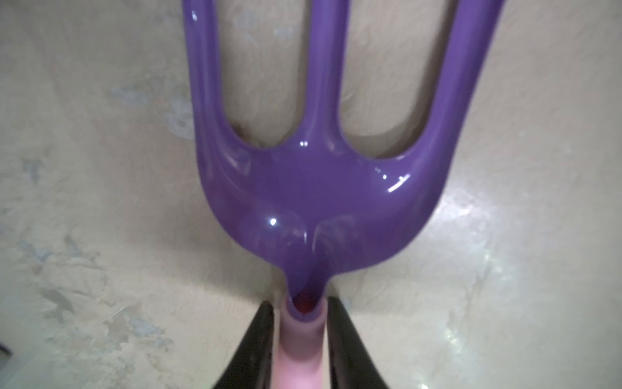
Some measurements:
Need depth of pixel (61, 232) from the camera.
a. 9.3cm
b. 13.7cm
a
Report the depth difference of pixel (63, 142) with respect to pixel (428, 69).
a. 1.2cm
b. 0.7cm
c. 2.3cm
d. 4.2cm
c
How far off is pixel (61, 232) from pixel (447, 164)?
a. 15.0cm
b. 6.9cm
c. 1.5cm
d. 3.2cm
a
